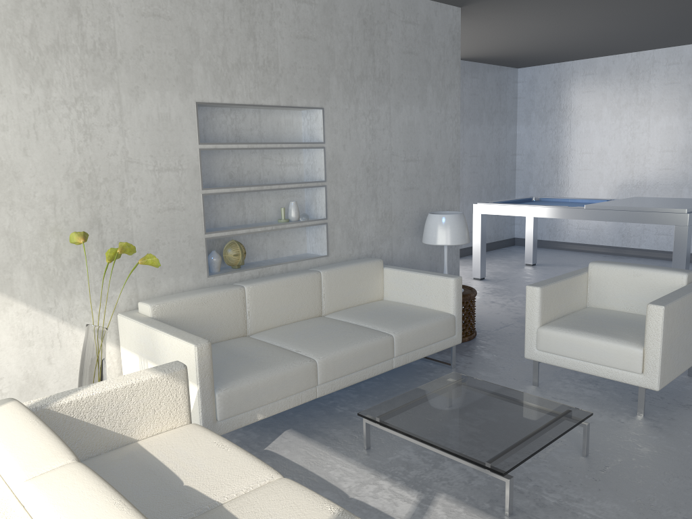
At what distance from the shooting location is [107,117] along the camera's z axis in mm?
2977

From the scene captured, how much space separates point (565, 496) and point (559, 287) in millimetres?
1451

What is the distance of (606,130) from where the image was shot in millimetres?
7612

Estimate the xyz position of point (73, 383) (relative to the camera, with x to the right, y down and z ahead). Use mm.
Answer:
(-1365, 621, 3001)

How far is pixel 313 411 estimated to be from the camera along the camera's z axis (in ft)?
10.6

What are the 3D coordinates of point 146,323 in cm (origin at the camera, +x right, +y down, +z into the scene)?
(-96, 31, 288)

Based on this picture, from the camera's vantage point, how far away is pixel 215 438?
84.0 inches

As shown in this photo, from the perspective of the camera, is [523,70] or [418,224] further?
[523,70]

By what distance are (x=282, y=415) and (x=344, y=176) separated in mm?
1709

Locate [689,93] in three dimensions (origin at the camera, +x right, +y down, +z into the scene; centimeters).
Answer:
(394, -190, 687)

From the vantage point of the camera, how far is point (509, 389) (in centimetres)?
298

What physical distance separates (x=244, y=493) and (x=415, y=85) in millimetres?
3480

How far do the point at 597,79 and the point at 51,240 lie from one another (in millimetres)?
6966

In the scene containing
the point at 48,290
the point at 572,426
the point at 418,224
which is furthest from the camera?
the point at 418,224

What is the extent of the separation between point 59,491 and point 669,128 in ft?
24.8

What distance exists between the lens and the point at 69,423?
199cm

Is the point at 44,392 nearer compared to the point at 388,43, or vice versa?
the point at 44,392

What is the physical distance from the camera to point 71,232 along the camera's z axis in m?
2.75

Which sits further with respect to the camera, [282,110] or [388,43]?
[388,43]

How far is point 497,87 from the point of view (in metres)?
8.07

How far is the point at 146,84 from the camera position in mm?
3099

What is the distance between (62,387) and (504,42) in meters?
5.47

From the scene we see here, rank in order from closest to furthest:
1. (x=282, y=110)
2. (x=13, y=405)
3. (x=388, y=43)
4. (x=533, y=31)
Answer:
(x=13, y=405)
(x=282, y=110)
(x=388, y=43)
(x=533, y=31)
